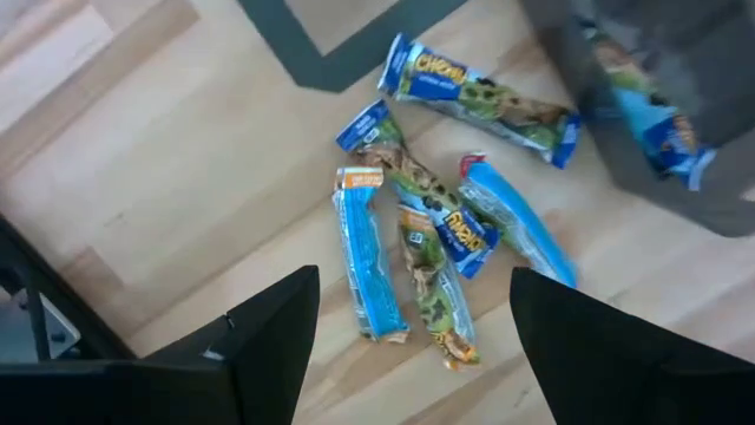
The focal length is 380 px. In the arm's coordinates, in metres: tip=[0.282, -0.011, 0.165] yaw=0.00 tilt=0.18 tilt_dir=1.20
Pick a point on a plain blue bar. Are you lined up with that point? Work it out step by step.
Plain blue bar: pixel (368, 266)
Going straight down, the gripper lands at: (381, 201)
Error right in the picture ≈ -0.010 m
Error up in the picture ≈ -0.041 m
Picture right, in the arm's axes = (cos(yaw), sin(yaw)) = (cos(0.00), sin(0.00)) = (1.000, 0.000)
Picture up, in the arm's axes = (-sin(yaw), cos(yaw)) = (0.000, 1.000)
Move = error right × picture right + error up × picture up = -0.010 × (1.000, 0.000) + (-0.041) × (0.000, 1.000) = (-0.010, -0.041) m
Target = tip + move = (0.282, -0.011) + (-0.010, -0.041) = (0.272, -0.052) m
Length of the move = √((-0.010)² + (-0.041)²) = 0.042 m
Lined up (within 0.02 m)? 0.042 ≥ 0.02, so no
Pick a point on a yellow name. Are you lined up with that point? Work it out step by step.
Yellow name: pixel (479, 100)
Going straight down, the gripper lands at: (381, 201)
Error right in the picture ≈ 0.060 m
Error up in the picture ≈ 0.066 m
Picture right, in the arm's axes = (cos(yaw), sin(yaw)) = (cos(0.00), sin(0.00)) = (1.000, 0.000)
Picture up, in the arm's axes = (-sin(yaw), cos(yaw)) = (0.000, 1.000)
Move = error right × picture right + error up × picture up = 0.060 × (1.000, 0.000) + 0.066 × (0.000, 1.000) = (0.060, 0.066) m
Target = tip + move = (0.282, -0.011) + (0.060, 0.066) = (0.342, 0.055) m
Length of the move = √(0.060² + 0.066²) = 0.089 m
Lined up (within 0.02 m)? 0.089 ≥ 0.02, so no
